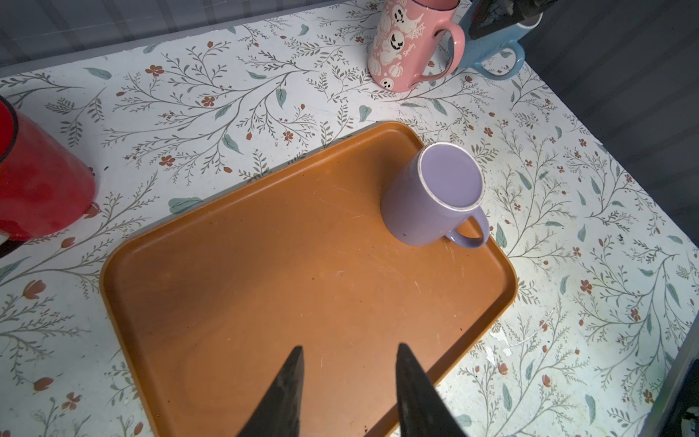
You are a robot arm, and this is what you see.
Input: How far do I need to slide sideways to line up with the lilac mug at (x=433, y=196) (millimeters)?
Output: right 79 millimeters
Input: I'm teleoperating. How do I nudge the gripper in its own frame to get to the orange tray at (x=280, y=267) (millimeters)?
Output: left 71 millimeters, down 72 millimeters, forward 149 millimeters
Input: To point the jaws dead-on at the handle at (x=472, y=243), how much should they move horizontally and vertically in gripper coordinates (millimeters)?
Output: right 145 millimeters, down 65 millimeters
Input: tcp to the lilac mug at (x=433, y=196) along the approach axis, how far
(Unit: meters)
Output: 0.146 meters
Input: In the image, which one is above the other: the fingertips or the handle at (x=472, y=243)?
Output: the handle at (x=472, y=243)
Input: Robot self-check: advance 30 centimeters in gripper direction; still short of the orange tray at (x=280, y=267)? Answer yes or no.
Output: no
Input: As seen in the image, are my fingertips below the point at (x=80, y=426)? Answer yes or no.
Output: no
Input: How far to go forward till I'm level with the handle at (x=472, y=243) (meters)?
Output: 0.180 meters
